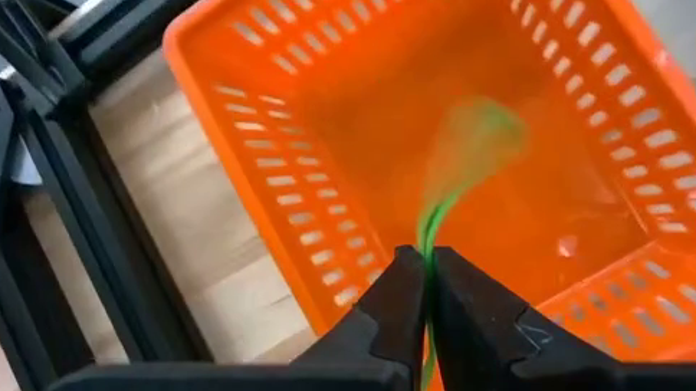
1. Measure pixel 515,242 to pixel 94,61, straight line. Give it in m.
0.186 metres.
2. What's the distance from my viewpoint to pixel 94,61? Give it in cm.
20.1 centimetres.
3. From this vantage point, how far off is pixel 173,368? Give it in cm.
3.7 centimetres.
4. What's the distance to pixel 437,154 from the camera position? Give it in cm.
17.5 centimetres.
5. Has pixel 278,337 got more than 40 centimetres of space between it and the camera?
No.
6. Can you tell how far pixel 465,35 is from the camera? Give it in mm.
171 millimetres.
